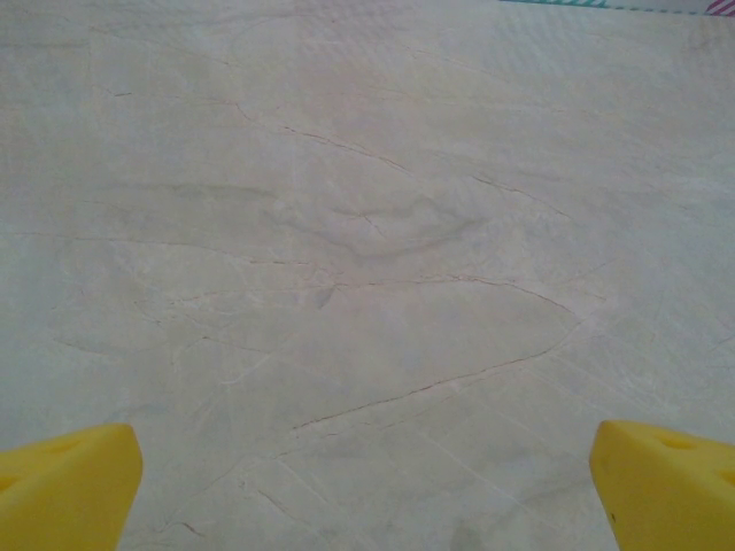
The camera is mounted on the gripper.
Input: How far would I have to move to get from the spot at pixel (536, 40) to the spot at pixel (337, 420) in a straight line, in cm? No need to be exact. Format: JSON
Output: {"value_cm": 30}
Input: The spot at pixel (536, 40) — depth, in cm? No need to be exact. Format: JSON
Output: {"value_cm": 31}
Input: Which is the more faraway one, the spot at pixel (93, 91) or the spot at pixel (549, 328)? Format: JSON
Output: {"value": "spot at pixel (93, 91)"}
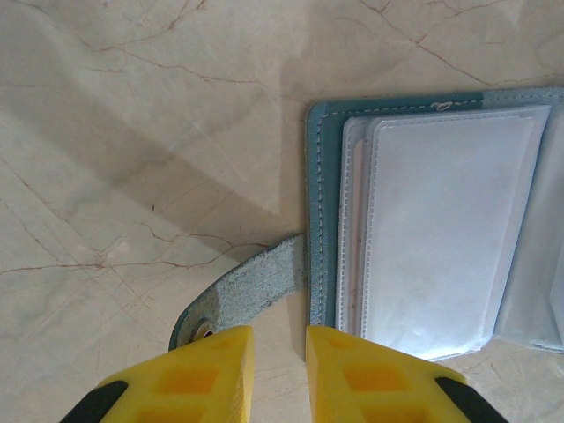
Input: How far would I have to move to get from the spot at pixel (191, 349) to the spot at pixel (515, 260) in a straight line, in cm? No need to be exact. Format: JSON
Output: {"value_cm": 12}
Input: The spot at pixel (282, 381) — depth, in cm? No need to be exact. Format: JSON
Output: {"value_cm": 14}
Input: Which is the more faraway one, the spot at pixel (392, 383) or the spot at pixel (328, 43)? Format: JSON
Output: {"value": "spot at pixel (328, 43)"}
